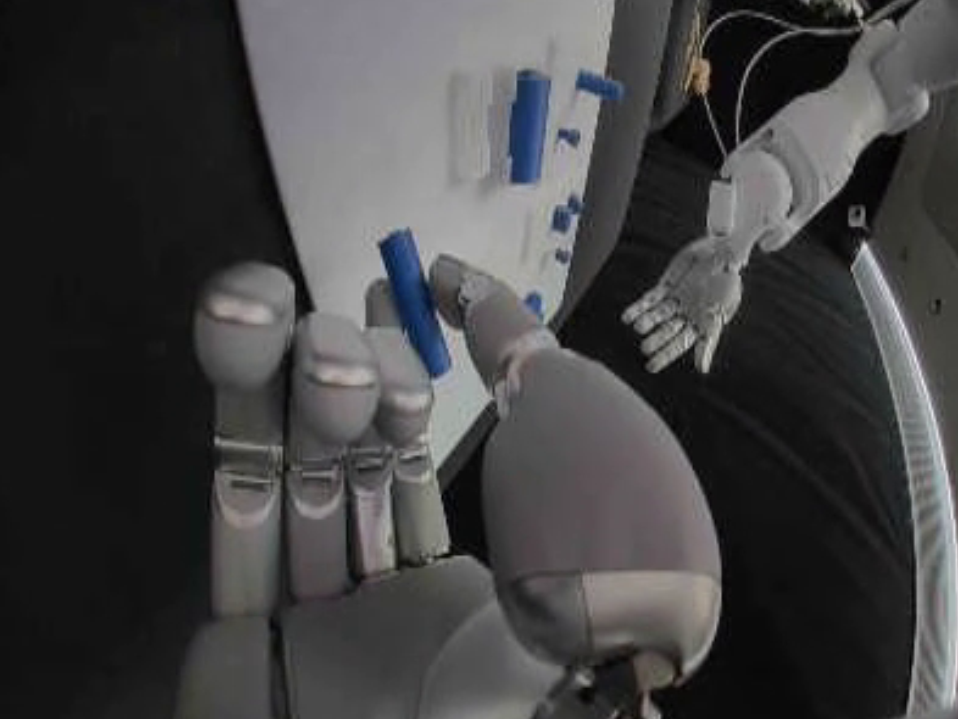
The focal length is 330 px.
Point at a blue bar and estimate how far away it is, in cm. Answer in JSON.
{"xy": [530, 115], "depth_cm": 18.0}
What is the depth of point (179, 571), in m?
0.142
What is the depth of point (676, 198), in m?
1.702
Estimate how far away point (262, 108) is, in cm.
9.3
